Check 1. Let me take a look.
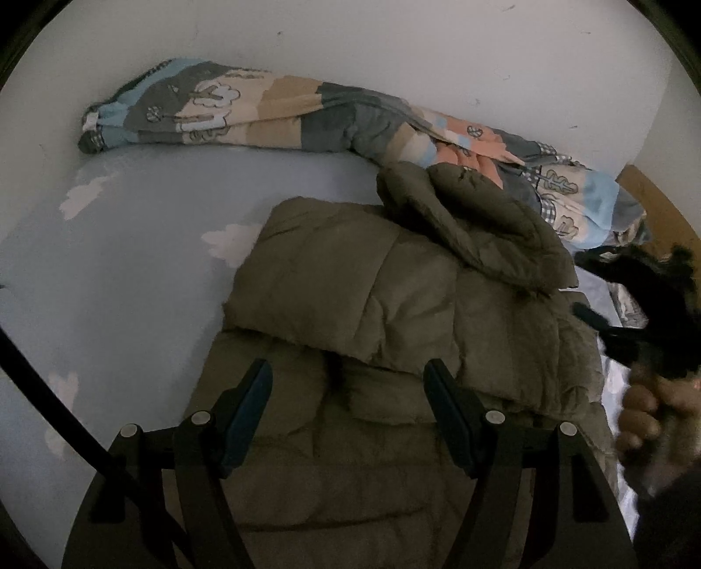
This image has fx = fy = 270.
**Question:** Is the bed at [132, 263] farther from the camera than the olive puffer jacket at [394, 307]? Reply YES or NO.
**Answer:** YES

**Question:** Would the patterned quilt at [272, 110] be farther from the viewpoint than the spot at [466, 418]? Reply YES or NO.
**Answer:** YES

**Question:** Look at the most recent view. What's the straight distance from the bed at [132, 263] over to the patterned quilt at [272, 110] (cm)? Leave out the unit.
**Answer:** 37.7

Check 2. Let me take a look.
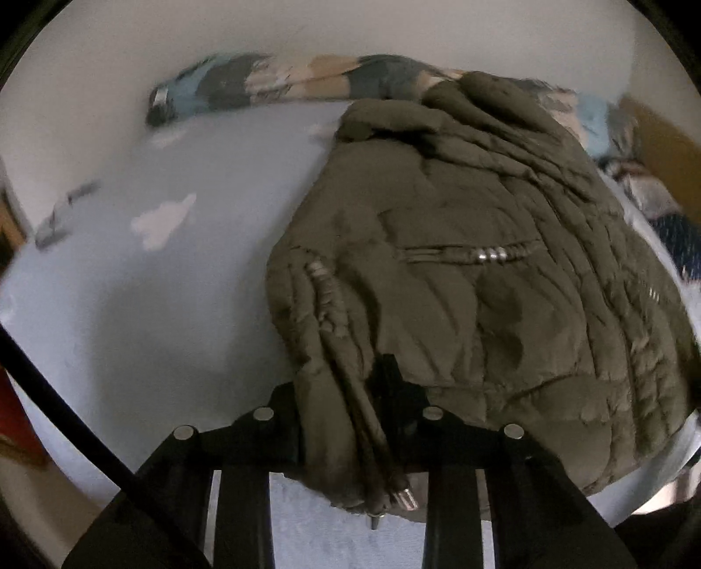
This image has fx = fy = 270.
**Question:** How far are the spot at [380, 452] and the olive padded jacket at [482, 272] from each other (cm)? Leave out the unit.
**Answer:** 13.3

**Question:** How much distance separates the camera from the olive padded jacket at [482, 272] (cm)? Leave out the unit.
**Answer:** 16.4

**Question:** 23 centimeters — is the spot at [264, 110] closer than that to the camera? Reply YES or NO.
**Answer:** NO

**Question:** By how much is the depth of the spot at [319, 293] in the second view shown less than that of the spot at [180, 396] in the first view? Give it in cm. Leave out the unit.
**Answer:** 4.9

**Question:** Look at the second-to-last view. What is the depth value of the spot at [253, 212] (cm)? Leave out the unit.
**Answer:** 34.8

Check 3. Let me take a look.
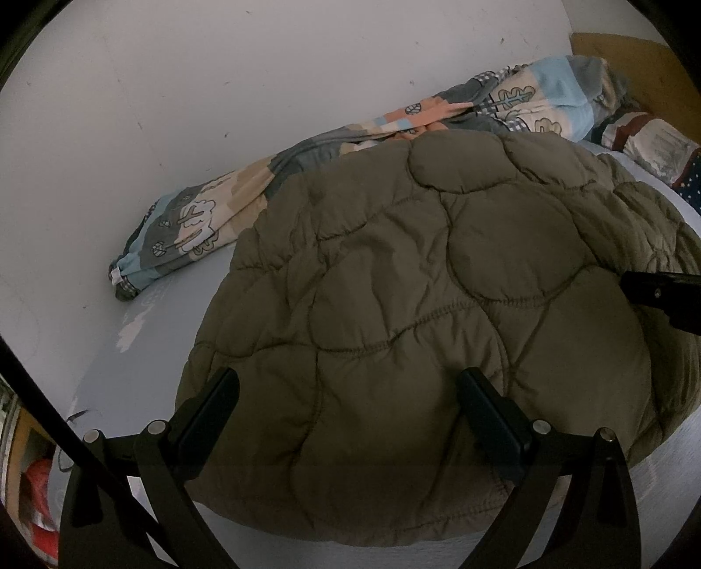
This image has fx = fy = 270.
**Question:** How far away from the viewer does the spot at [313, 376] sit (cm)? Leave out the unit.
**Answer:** 14.4

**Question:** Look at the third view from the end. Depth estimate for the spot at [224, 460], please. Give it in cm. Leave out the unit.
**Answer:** 6.1

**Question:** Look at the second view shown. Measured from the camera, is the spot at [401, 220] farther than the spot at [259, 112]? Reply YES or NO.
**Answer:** NO

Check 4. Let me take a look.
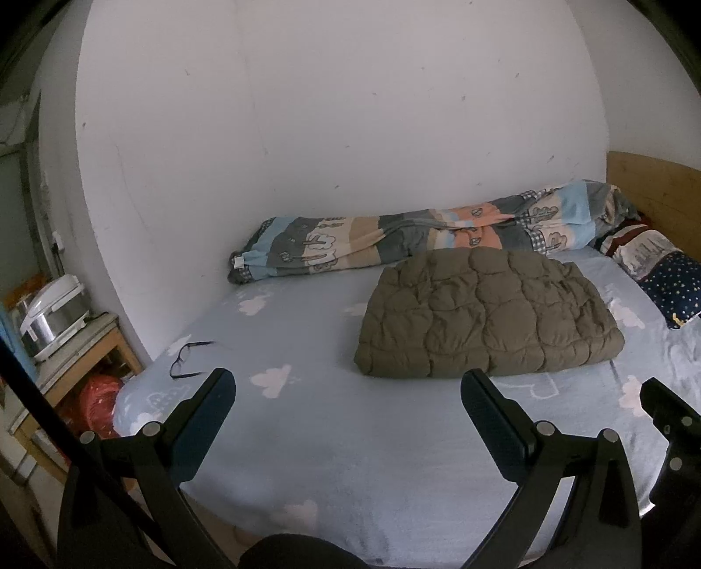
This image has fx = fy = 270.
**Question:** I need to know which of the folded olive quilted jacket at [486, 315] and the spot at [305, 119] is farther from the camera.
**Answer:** spot at [305, 119]

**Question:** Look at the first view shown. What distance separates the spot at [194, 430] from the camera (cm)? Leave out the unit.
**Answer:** 6.5

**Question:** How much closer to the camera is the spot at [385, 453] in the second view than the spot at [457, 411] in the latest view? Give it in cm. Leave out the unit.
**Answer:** 29.1

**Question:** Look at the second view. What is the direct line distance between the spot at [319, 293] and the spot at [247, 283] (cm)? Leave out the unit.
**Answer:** 8.3

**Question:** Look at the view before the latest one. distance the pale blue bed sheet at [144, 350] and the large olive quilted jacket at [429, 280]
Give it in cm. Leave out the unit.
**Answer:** 51.5

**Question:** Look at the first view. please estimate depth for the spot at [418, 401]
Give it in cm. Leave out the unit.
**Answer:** 18.0

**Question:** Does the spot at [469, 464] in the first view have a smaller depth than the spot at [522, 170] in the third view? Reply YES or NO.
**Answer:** YES

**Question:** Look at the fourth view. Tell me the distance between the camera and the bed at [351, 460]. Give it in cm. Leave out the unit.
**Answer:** 33.3

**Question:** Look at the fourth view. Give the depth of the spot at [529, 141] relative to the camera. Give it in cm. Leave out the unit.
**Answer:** 94.7

